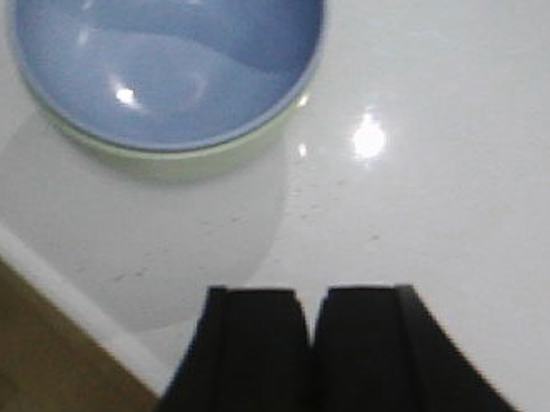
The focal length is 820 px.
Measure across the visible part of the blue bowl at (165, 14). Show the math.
Actual span ≈ 13.3 cm
Edge pixels: (10, 15), (322, 15)
Span in pixels = 322 - 10 = 312 px
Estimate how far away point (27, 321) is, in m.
1.12
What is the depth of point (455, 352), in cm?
9.5
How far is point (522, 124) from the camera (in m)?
0.42
